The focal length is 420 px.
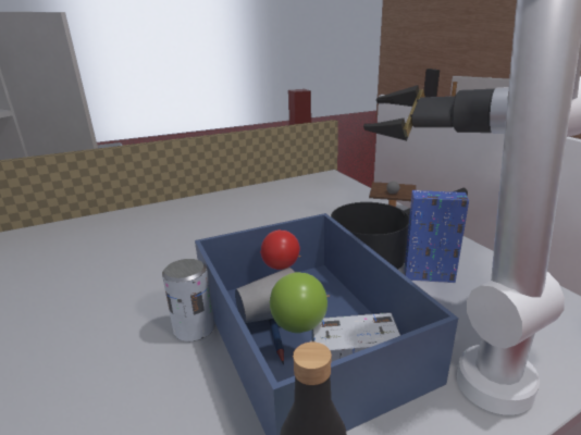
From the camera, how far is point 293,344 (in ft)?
2.22

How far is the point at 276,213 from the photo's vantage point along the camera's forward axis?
3.785ft

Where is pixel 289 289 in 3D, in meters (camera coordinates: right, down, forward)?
(0.000, 0.096, 0.560)

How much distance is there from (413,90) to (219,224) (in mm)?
623

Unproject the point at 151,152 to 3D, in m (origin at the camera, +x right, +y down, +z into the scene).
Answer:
(-0.368, -0.172, 1.191)

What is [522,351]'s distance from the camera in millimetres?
511

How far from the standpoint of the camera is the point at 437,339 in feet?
1.75

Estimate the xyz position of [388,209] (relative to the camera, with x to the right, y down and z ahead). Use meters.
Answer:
(0.225, -0.018, 0.949)

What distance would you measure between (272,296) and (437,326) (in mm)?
222

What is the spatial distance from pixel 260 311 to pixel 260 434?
0.637 feet

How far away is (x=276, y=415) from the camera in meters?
0.46

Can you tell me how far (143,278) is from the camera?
88.2cm

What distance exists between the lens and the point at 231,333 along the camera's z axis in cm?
61.3

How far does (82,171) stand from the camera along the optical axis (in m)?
1.13

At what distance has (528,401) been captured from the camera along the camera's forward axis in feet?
1.71
